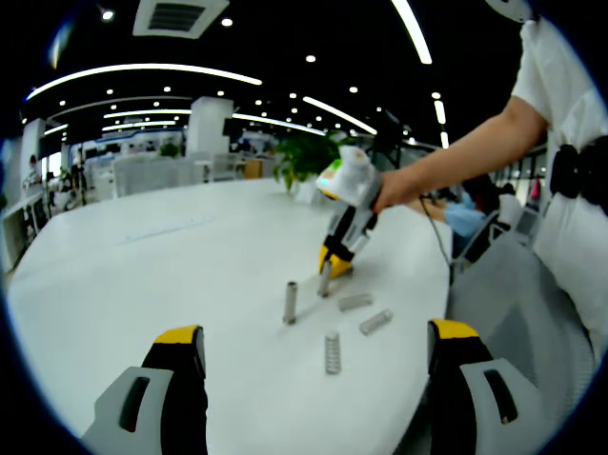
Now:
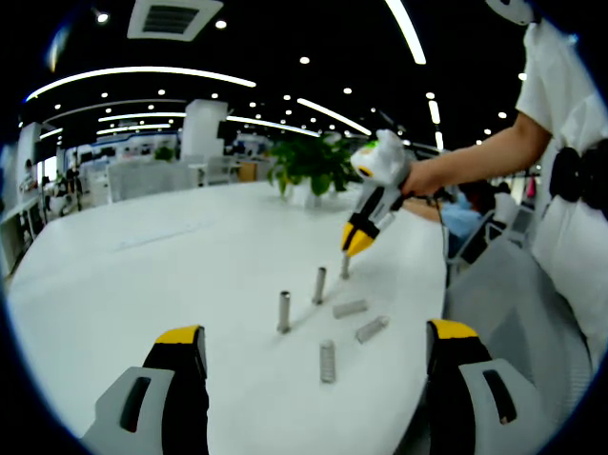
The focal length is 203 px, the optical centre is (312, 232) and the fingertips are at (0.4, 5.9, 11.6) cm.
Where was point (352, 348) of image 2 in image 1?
[356, 340]
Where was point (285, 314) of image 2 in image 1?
[291, 305]
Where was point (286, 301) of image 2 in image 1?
[293, 291]
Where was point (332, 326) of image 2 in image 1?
[337, 319]
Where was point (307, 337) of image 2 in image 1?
[312, 329]
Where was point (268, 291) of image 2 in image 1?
[271, 284]
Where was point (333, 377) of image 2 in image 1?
[338, 369]
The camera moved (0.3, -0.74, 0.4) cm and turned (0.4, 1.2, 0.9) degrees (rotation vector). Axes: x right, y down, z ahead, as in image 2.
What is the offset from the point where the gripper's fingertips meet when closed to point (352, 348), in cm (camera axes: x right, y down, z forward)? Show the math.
In image 1: (356, 340)
Lens distortion: too large to triangulate
Depth ≈ 20.8 cm
Right of the camera ≈ 4.7 cm
Down from the camera ≈ 13.8 cm
Offset = (right, down, depth) - fingertips = (4.7, 13.8, 20.8) - (0.4, 5.9, 11.6) = (4.3, 7.9, 9.2) cm
Between the fingers? no
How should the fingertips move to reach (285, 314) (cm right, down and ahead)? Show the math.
In image 1: (291, 305)
Lens distortion: small
With the camera's turn undone = (291, 305) rotated by (-0.4, -1.2, -0.9) degrees = (288, 307)
Shift in y = 307 - 314 = -7 px, too small to triangulate
Depth ≈ 21.3 cm
Right of the camera ≈ -3.1 cm
Down from the camera ≈ 9.2 cm
Offset = (right, down, depth) - fingertips = (-3.1, 9.2, 21.3) - (0.4, 5.9, 11.6) = (-3.5, 3.3, 9.7) cm
Between the fingers? no
